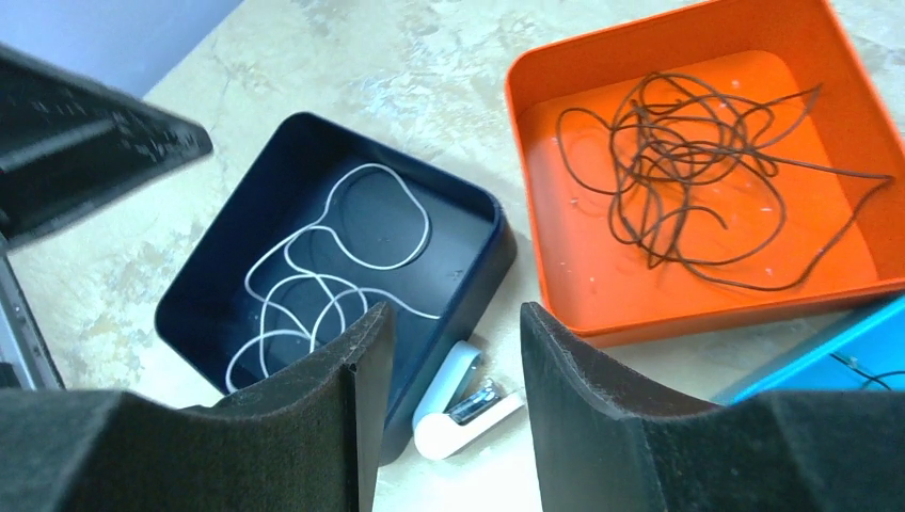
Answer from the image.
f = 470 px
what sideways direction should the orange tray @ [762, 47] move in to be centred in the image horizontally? left
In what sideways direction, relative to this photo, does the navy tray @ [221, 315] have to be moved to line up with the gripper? right
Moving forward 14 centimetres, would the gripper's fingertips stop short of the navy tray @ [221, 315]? no
